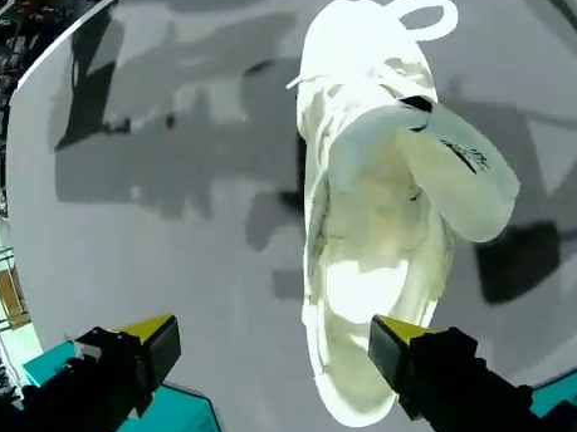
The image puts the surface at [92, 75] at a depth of 27.0 centimeters.
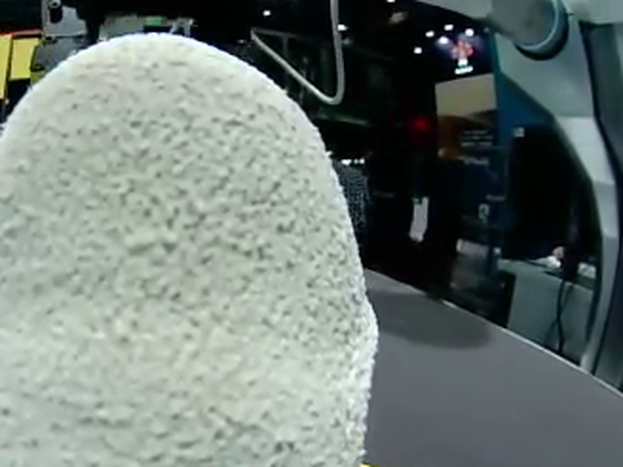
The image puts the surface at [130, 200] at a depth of 5.0 centimeters.
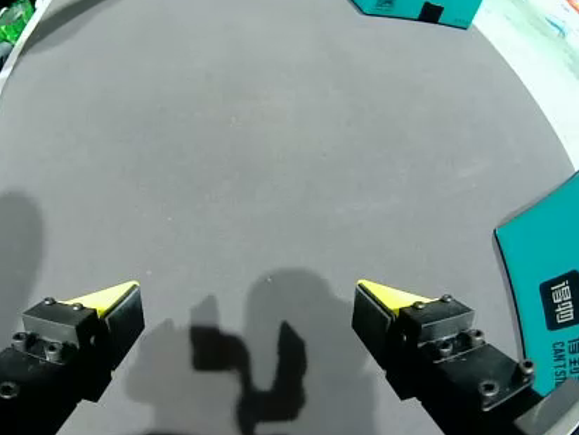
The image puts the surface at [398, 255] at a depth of 26.4 centimeters.
